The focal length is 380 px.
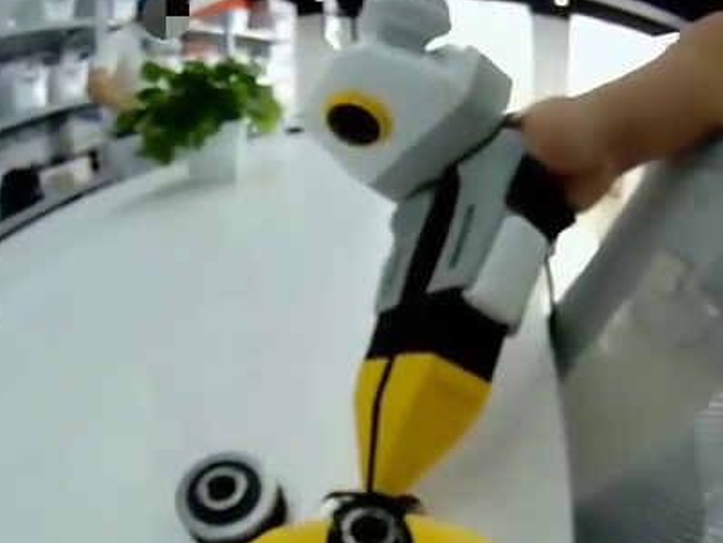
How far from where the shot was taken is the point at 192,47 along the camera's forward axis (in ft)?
9.133

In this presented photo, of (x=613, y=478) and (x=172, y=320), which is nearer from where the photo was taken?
(x=613, y=478)

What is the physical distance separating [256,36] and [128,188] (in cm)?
321.1

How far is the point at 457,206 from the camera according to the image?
0.455ft

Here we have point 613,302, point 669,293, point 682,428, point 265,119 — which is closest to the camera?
point 682,428

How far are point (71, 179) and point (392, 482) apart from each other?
104.31 inches

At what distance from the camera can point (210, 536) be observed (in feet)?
0.341

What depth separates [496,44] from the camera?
160.61 inches

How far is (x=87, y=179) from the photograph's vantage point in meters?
2.003

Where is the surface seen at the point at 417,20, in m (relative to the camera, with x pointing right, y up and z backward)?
(0.021, 0.100, -0.126)

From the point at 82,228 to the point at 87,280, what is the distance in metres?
0.346

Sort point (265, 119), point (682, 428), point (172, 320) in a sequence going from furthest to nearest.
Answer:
point (265, 119) > point (172, 320) > point (682, 428)

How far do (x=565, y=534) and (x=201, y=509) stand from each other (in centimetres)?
14.8

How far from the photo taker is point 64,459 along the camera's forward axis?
0.146 m

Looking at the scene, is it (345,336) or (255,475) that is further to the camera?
(345,336)

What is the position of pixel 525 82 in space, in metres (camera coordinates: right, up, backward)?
(2.053, 2.527, -4.195)

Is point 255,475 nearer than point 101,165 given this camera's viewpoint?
Yes

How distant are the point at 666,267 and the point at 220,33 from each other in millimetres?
3681

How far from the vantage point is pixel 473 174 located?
0.457 feet

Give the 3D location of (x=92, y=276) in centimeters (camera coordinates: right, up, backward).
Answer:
(-31.4, 0.9, -37.3)

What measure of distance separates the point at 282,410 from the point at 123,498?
9.6 centimetres

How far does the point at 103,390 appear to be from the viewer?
0.200 meters

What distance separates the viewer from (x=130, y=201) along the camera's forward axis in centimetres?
75.3
